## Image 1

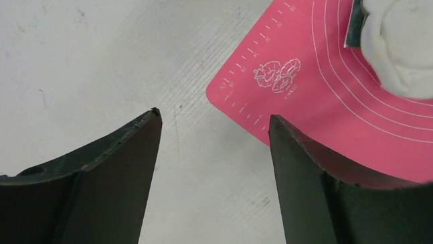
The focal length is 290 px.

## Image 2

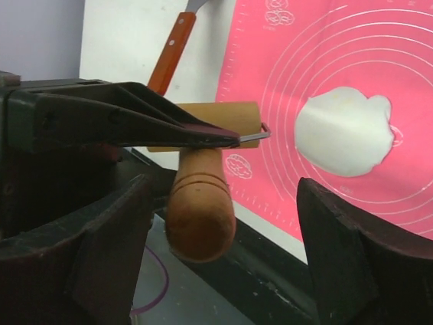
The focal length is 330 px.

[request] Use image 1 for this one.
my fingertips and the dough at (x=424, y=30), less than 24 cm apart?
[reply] yes
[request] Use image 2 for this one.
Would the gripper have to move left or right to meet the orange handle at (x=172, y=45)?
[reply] I'd say left.
